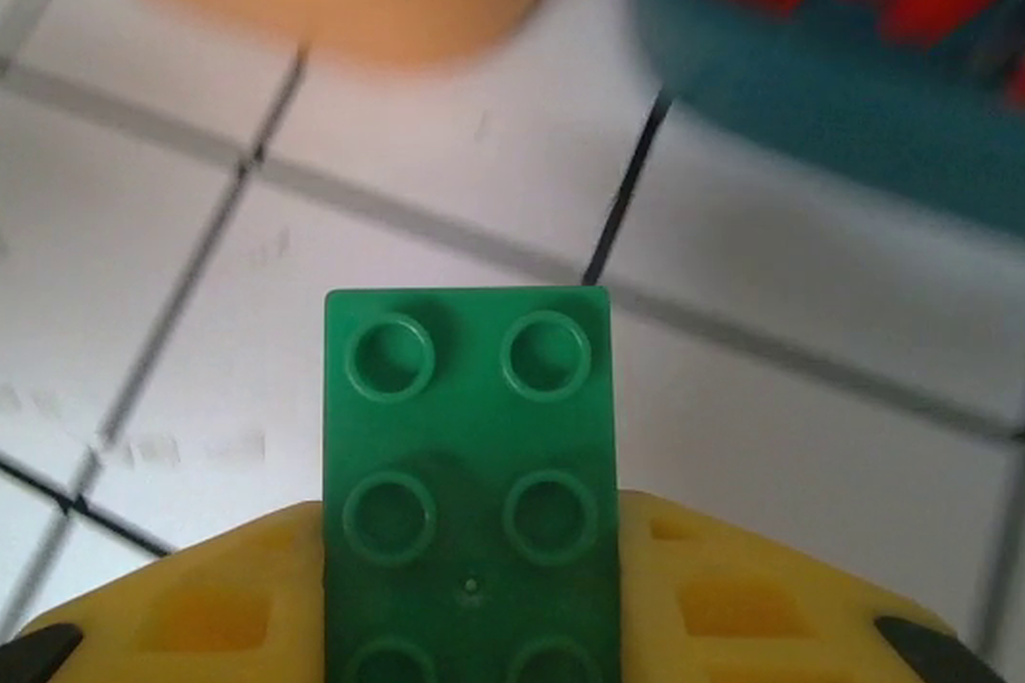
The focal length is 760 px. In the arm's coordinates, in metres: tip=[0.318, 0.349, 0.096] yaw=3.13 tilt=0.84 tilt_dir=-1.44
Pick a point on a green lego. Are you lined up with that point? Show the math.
Green lego: at (471, 495)
Spot straight below the gripper: (467, 543)
Gap right in the picture ≈ 0.004 m
Gap up in the picture ≈ 0.004 m
Picture right, in the arm's axes = (cos(yaw), sin(yaw)) = (cos(3.13), sin(3.13)) = (-1.000, 0.012)
Picture up, in the arm's axes = (-sin(yaw), cos(yaw)) = (-0.012, -1.000)
Move = gap right · picture right + gap up · picture up = 0.004 · (-1.000, 0.012) + 0.004 · (-0.012, -1.000) = (-0.004, -0.004) m
Goal = tip + move = (0.318, 0.349) + (-0.004, -0.004) = (0.314, 0.345) m
Distance to move = √((-0.004)² + (-0.004)²) = 0.006 m
Lined up (within 0.02 m)? 0.006 < 0.02, so yes
